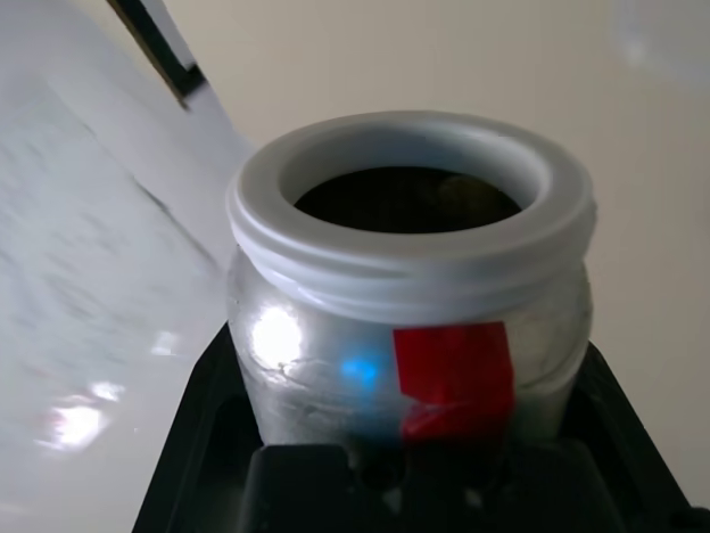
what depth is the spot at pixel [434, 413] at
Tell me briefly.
The z-distance from the camera to the spot at pixel [434, 413] is 6.1 centimetres.
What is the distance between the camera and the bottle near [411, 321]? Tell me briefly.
The bottle near [411, 321] has a depth from the camera of 6.4 centimetres.
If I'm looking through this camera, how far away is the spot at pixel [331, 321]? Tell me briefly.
From where the picture was taken, the spot at pixel [331, 321] is about 6.6 centimetres away.
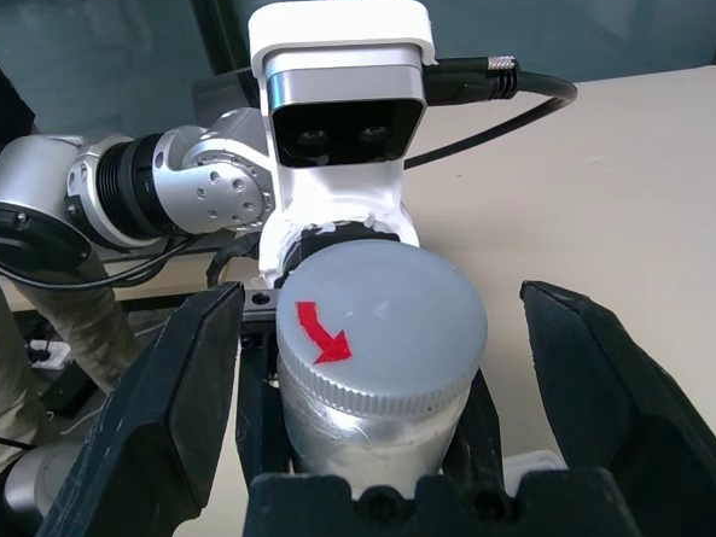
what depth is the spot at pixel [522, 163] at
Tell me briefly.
The z-distance from the camera to the spot at pixel [522, 163] is 53.2 centimetres.
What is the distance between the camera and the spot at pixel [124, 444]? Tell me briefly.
The spot at pixel [124, 444] has a depth from the camera of 7.1 centimetres.
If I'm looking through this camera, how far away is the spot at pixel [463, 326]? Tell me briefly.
From where the picture was taken, the spot at pixel [463, 326] is about 10.6 centimetres away.
